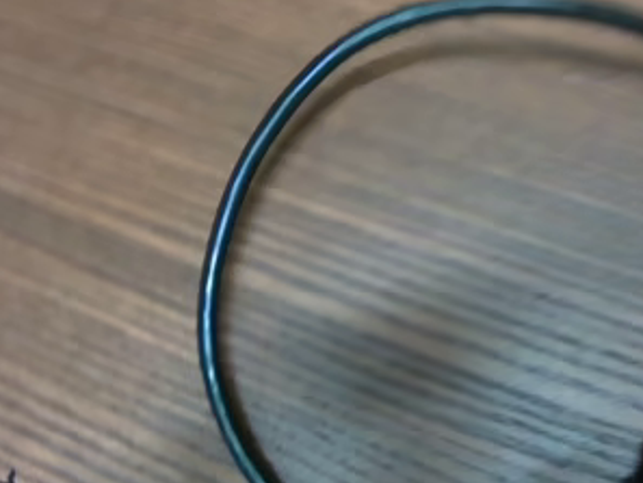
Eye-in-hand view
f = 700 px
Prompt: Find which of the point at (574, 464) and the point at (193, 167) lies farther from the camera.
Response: the point at (193, 167)

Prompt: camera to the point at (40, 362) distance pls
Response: about 0.165 metres

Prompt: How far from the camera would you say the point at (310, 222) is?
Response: about 0.166 metres

